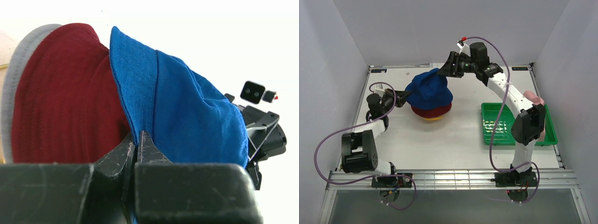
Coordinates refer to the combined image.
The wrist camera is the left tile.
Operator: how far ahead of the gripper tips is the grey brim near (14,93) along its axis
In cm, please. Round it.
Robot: approximately 3cm
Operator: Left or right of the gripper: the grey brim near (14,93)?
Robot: left
